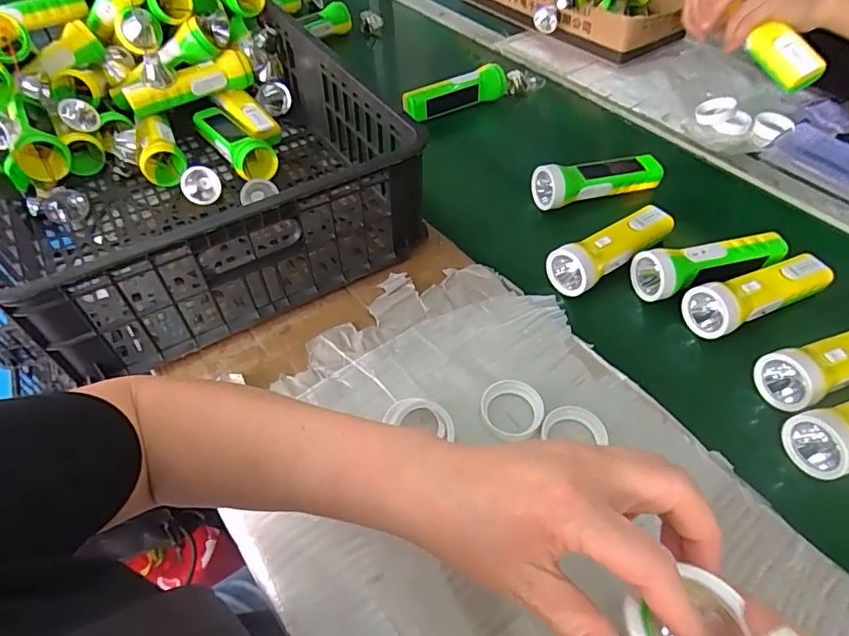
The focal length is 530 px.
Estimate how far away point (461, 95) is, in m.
0.74
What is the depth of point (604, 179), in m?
0.62
